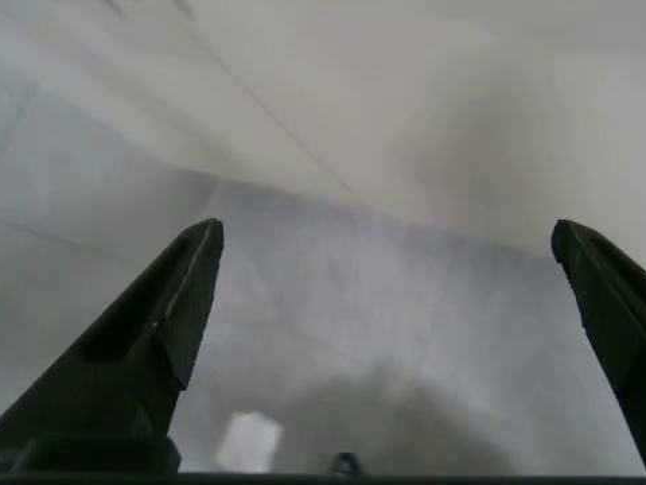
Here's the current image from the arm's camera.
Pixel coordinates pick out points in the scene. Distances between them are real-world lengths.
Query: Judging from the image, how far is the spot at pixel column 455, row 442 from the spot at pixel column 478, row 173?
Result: 41.1 centimeters
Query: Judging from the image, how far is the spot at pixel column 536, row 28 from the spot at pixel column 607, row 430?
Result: 54.2 centimeters
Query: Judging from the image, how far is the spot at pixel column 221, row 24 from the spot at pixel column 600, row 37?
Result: 26.2 centimeters
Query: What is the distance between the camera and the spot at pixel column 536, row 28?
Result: 23.2 centimeters
